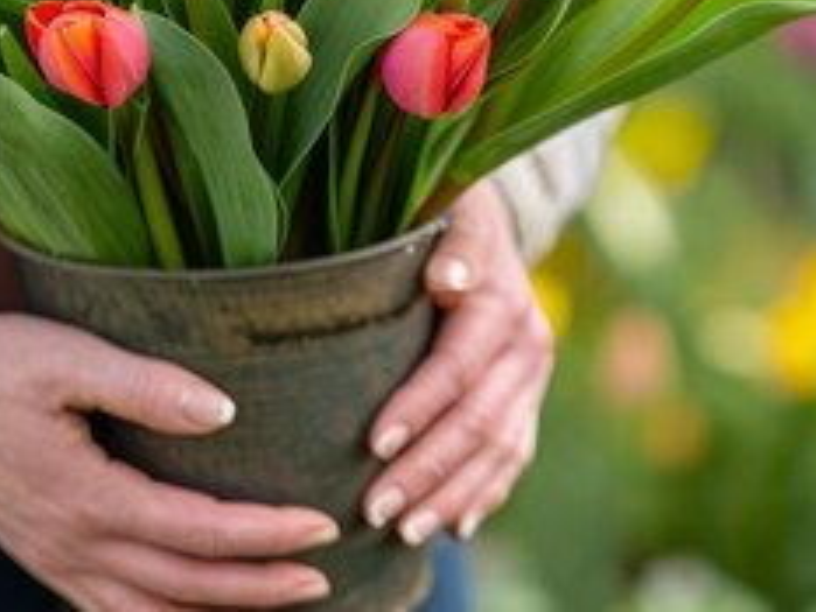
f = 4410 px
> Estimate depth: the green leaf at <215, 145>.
148.1 centimeters
